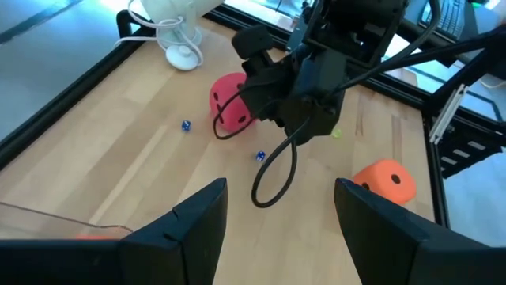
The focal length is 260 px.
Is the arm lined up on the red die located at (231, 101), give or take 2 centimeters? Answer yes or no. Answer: no
